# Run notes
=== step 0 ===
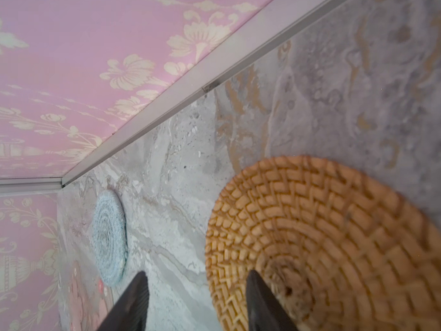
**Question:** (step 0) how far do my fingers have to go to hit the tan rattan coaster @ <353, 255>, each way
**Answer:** right 56mm, then up 25mm, then back 9mm

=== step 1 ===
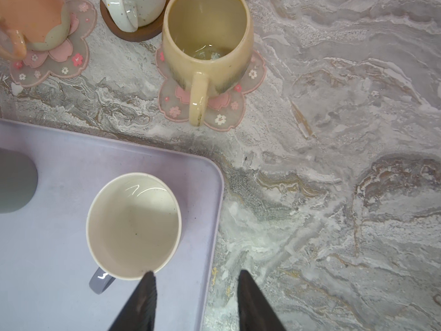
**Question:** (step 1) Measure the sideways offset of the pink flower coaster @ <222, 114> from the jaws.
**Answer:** right 40mm

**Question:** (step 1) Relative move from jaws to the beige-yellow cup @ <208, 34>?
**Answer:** right 19mm, then up 95mm, then forward 251mm

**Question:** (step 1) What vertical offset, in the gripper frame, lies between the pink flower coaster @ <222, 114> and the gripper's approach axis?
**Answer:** up 6mm

